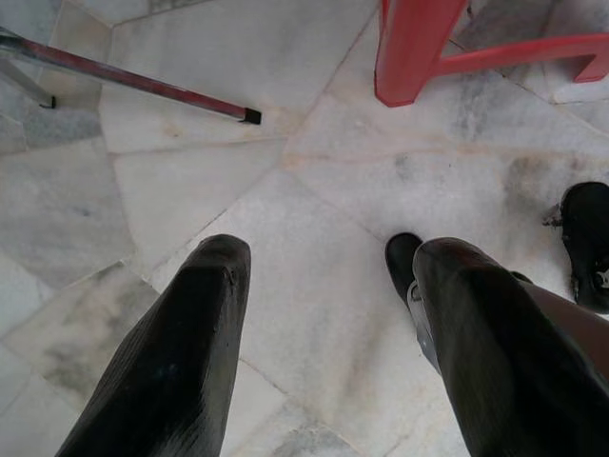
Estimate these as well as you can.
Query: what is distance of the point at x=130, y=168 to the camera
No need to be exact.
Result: 704mm.
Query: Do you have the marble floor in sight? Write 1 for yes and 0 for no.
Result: 1
